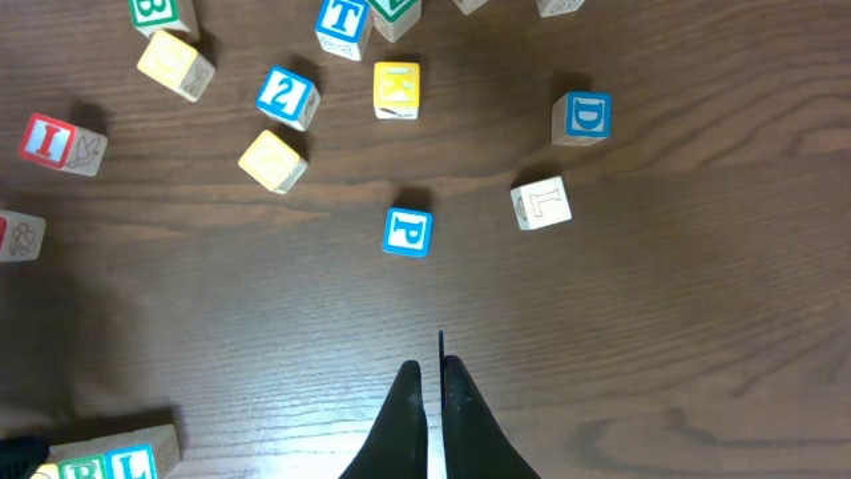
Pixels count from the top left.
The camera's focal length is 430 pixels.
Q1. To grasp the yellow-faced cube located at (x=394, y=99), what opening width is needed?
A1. around 0.030 metres

